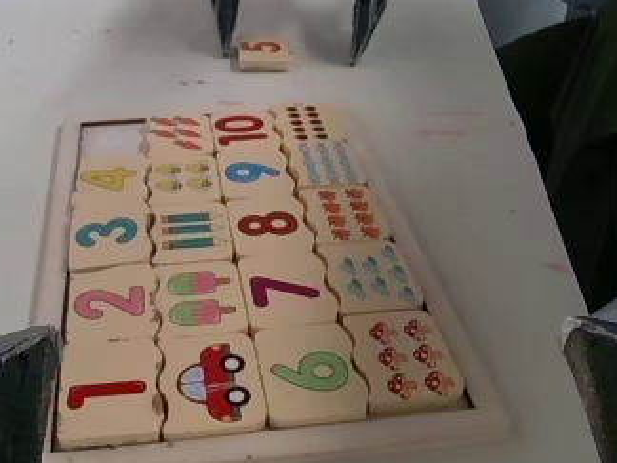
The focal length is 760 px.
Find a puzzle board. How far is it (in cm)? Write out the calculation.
Location: (240, 290)
Opposite edges: (33, 310), (431, 268)
Apparent size = √((431 − 33)² + (310 − 268)²) = 400 px
True size ≈ 13.2 cm
Depth = focal length × true size ÷ apparent size = 760 × 13.2 ÷ 400 = 25.1 cm
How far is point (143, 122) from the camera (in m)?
0.34
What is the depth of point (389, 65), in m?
0.40
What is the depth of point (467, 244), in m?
0.27
